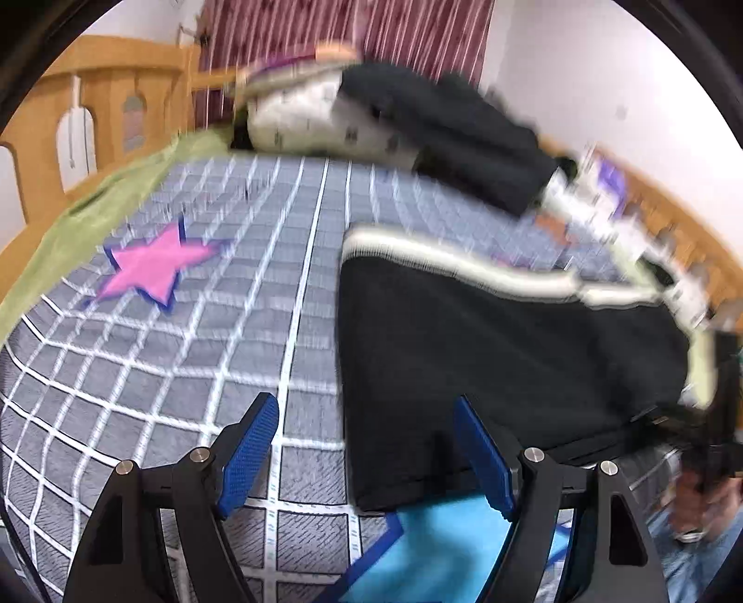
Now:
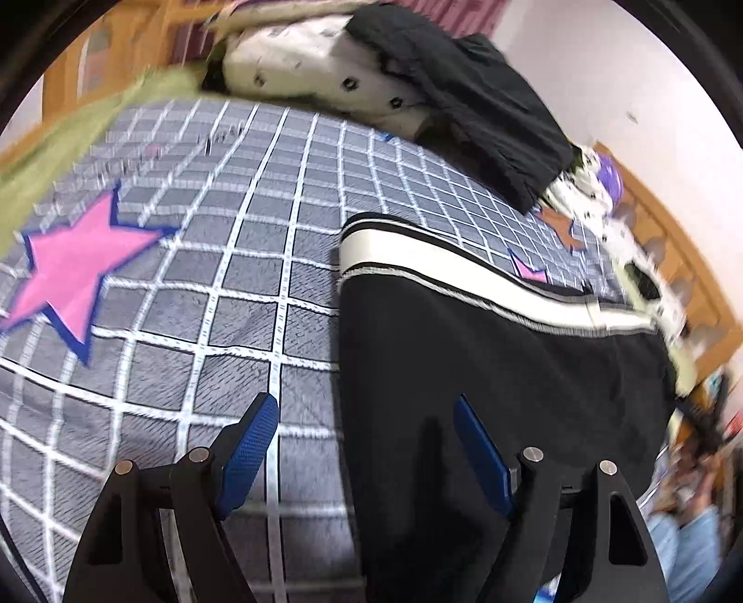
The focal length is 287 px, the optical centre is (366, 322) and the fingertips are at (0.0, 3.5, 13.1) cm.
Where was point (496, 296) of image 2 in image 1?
[467, 273]
